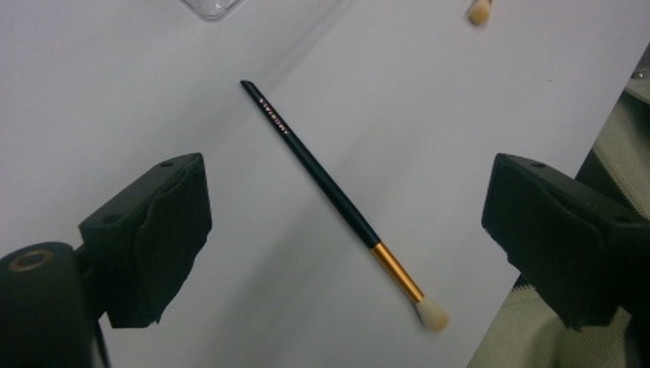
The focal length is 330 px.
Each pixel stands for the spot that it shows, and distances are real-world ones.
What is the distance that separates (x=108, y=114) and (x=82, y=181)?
35 mm

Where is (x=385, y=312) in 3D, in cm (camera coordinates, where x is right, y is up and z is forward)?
(3.0, -6.4, 16.7)

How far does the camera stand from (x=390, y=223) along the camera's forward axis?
177 mm

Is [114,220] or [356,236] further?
[356,236]

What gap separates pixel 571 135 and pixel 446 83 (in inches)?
3.45

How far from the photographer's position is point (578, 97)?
215 mm

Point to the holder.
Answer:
[209, 6]

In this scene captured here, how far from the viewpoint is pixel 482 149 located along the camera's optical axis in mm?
196

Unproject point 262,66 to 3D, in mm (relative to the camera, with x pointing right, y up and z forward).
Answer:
(-34, 64, 182)

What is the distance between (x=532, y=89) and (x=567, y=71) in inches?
1.29

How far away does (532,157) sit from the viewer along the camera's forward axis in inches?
7.89

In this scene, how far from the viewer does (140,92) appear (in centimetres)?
16.8

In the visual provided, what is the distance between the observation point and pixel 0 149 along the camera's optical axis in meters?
0.15

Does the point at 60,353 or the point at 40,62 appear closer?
the point at 60,353

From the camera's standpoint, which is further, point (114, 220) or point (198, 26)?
point (198, 26)

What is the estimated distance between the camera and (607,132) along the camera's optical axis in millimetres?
229

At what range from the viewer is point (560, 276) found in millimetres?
73

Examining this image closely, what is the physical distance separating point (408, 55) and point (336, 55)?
0.04 metres
